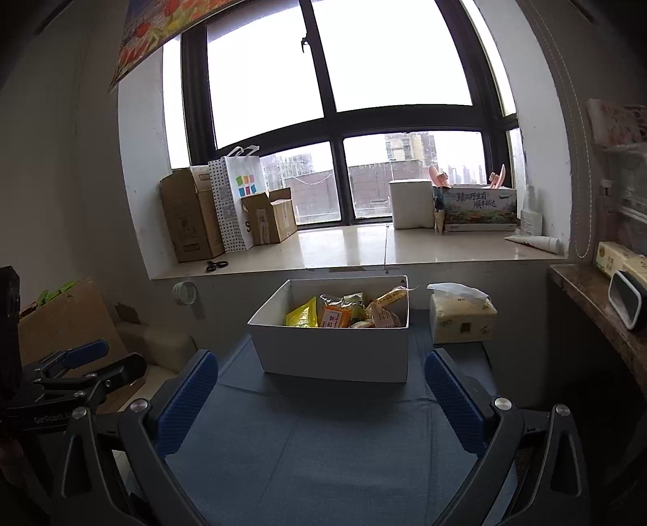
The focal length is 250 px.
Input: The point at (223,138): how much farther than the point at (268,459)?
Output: The point at (223,138) sits 842mm further back.
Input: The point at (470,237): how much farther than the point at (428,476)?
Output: The point at (470,237) sits 463mm further back.
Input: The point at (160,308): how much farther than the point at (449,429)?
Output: The point at (160,308) sits 633mm further back.
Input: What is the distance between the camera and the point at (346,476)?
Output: Roughly 254mm.
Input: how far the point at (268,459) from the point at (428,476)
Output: roughly 226mm
